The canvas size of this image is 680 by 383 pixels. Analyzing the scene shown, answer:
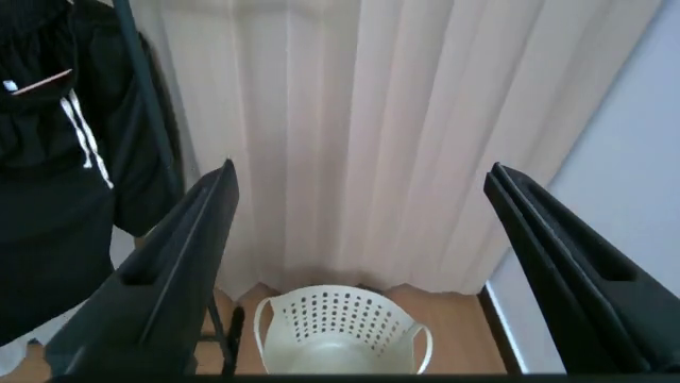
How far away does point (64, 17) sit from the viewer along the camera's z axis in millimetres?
663

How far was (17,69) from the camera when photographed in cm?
63.8

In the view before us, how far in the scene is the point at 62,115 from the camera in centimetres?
73.4

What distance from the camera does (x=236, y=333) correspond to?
3.896 ft

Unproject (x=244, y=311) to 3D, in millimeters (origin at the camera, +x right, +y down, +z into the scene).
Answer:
(-344, 442, 1260)

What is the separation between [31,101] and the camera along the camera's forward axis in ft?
2.176

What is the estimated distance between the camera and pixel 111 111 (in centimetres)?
79.8

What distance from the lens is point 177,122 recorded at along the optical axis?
83.2 centimetres

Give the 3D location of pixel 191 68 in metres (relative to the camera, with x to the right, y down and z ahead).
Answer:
(-0.316, -0.267, 0.735)

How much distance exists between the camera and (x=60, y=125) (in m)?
0.737

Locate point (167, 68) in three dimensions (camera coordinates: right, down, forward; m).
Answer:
(-0.367, -0.265, 0.728)

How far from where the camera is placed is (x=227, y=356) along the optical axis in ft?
3.660
